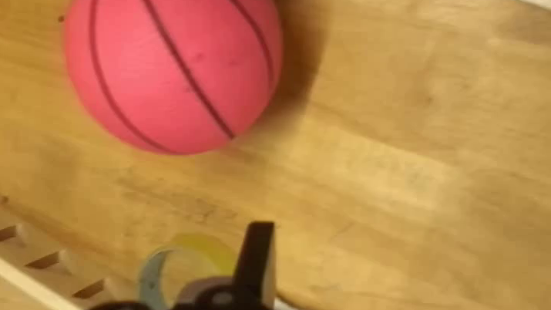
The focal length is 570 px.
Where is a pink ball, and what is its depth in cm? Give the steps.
Location: (173, 21)
Opposite edges: (64, 46), (282, 46)
Apparent size = 282 - 64 = 218 px
Real size ≈ 11.1 cm
Distance from the camera = focal length · real size / apparent size = 570 · 11.1 / 218 = 29.0 cm
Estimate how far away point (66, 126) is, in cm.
44.5
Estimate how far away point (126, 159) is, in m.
0.43
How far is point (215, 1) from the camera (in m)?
0.28
